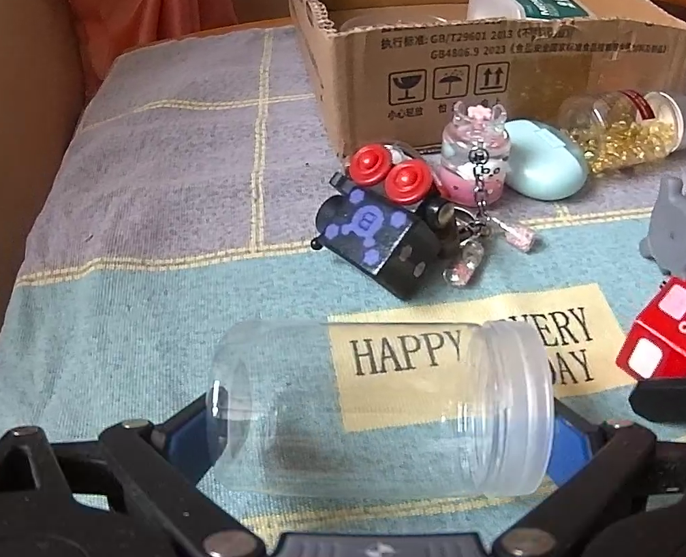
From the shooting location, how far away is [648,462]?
0.251ft

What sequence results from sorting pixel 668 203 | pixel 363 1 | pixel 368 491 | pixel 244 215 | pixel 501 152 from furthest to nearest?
pixel 363 1 > pixel 244 215 > pixel 501 152 > pixel 668 203 > pixel 368 491

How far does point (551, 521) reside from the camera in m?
0.061

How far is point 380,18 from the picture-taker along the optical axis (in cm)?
40.7

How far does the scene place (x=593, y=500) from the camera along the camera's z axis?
6.5cm

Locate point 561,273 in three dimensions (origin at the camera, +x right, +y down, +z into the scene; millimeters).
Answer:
(97, -2, 212)

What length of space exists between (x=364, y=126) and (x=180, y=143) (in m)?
0.117

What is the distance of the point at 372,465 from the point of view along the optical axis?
4.55 inches

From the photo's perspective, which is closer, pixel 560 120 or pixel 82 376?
pixel 82 376

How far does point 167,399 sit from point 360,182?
0.113m

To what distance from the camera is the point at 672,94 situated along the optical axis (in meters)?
0.248

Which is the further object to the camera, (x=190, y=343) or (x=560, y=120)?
(x=560, y=120)

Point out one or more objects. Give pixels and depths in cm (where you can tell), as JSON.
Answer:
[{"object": "cardboard box", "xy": [494, 70], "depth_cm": 24.4}, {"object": "cloth", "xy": [147, 199], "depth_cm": 25.6}, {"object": "white bottle", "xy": [528, 3], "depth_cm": 29.7}, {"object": "clear jar", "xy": [379, 407]}]

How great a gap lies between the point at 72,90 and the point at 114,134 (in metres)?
0.459

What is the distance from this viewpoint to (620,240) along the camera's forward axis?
0.223m

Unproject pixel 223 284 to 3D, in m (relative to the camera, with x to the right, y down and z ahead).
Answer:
(-0.052, 0.003, 0.218)

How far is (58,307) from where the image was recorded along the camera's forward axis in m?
0.212

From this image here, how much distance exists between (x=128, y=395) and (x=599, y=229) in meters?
0.227
